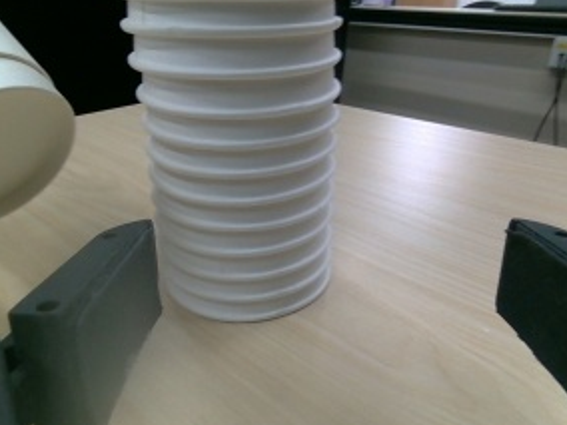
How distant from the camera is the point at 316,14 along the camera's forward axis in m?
0.155

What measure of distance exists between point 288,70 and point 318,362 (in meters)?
0.115

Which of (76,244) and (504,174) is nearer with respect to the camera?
(76,244)

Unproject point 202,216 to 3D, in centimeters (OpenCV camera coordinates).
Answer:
(-3.3, 0.2, 17.8)

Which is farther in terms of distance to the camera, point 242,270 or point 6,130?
point 242,270

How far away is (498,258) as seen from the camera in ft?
0.811

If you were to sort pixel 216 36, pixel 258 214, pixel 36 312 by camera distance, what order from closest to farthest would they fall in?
pixel 36 312
pixel 216 36
pixel 258 214

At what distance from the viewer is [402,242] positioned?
0.263m

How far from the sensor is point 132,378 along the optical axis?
170 millimetres

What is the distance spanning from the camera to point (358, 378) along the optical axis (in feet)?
0.557

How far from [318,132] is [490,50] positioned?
150.9 cm

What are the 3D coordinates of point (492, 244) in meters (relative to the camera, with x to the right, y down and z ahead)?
(0.127, 0.019, 0.261)

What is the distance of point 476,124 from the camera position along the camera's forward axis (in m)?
1.538

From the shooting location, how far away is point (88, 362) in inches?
2.69

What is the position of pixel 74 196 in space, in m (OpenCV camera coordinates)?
(-0.154, -0.012, 0.323)

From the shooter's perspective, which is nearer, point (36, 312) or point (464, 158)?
point (36, 312)

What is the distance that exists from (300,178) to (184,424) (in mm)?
101

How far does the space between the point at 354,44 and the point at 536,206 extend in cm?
156.8

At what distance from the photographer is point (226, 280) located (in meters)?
0.187

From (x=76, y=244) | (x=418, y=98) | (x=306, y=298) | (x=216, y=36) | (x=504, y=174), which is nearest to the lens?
(x=216, y=36)

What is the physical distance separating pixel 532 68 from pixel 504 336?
1460 millimetres

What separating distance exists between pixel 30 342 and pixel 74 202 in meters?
0.274

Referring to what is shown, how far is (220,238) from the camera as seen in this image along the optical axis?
18.0cm
